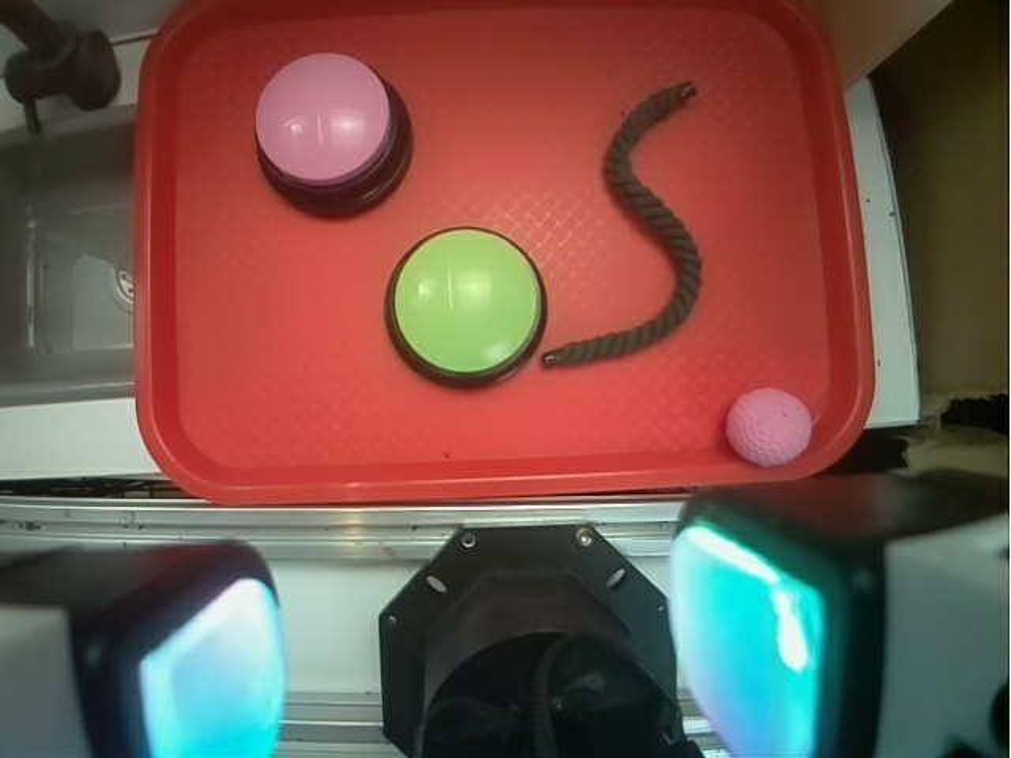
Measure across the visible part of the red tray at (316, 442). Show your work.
Physical size ≈ 41.3 cm
Edge pixels: (136, 252), (860, 252)
Size in the image = 860 − 136 = 724 px
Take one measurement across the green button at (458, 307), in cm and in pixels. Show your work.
Physical size ≈ 8.1 cm
Edge pixels: (387, 307), (545, 307)
Size in the image = 545 − 387 = 158 px
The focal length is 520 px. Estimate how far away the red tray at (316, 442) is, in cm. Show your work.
Depth = focal length × physical size ÷ size in the image = 520 × 41.3 ÷ 724 = 29.7 cm
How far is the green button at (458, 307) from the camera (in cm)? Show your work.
Depth = focal length × physical size ÷ size in the image = 520 × 8.1 ÷ 158 = 26.7 cm
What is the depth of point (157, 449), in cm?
28.9
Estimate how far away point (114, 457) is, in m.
0.30
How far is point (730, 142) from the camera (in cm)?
29.5
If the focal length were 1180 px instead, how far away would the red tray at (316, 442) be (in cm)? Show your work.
Depth = focal length × physical size ÷ size in the image = 1180 × 41.3 ÷ 724 = 67.3 cm
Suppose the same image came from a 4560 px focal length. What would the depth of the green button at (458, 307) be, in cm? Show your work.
Depth = focal length × physical size ÷ size in the image = 4560 × 8.1 ÷ 158 = 233.8 cm
